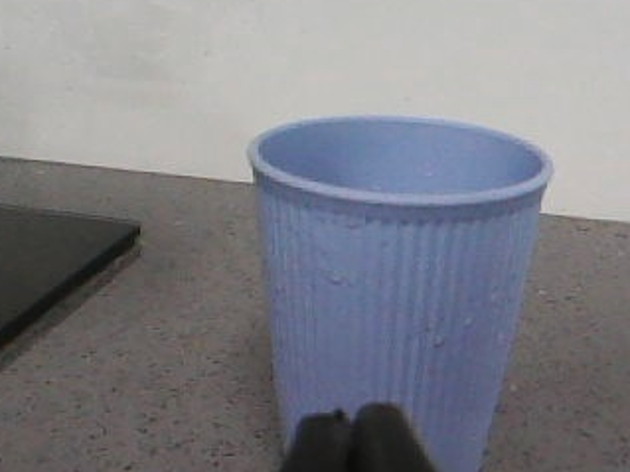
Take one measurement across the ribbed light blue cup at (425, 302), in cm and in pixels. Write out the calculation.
Real span ≈ 6.9 cm
Edges: (265, 266), (515, 323)
Span in pixels = √((515 - 265)² + (323 - 266)²) = 256 px
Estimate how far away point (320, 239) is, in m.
0.236
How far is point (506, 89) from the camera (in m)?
0.531
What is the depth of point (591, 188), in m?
0.540
